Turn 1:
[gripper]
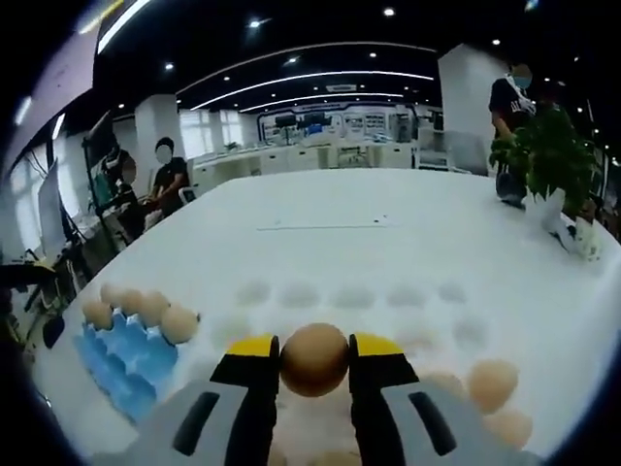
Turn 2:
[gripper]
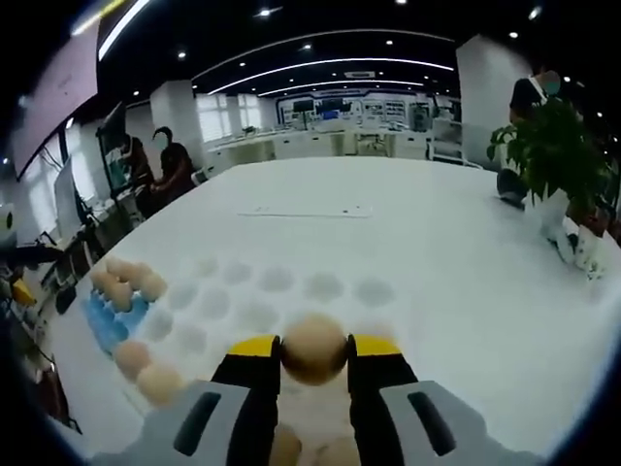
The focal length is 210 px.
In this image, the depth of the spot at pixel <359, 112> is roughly 18 ft.
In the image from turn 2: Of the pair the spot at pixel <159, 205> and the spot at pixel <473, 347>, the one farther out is the spot at pixel <159, 205>.
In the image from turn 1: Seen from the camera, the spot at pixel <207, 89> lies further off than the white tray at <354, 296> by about 11 ft.
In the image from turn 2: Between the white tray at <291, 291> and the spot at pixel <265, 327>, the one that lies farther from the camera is the white tray at <291, 291>.
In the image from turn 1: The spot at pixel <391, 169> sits 3 ft from the camera.
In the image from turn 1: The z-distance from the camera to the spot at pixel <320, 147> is 8 ft.
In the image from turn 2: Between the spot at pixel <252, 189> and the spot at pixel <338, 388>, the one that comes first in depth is the spot at pixel <338, 388>.
